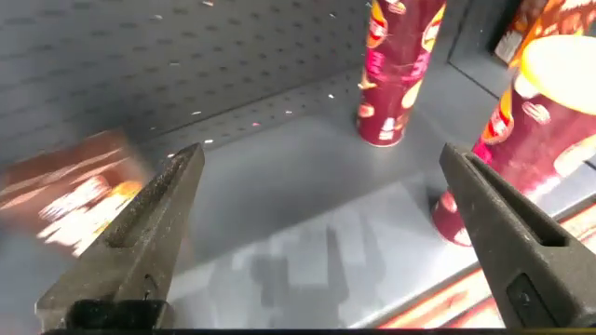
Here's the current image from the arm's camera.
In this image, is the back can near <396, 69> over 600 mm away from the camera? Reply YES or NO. NO
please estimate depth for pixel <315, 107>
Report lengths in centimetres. 45.9 cm
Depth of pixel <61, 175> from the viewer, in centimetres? 20.8 cm
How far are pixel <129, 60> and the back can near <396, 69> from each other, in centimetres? 27.1 cm
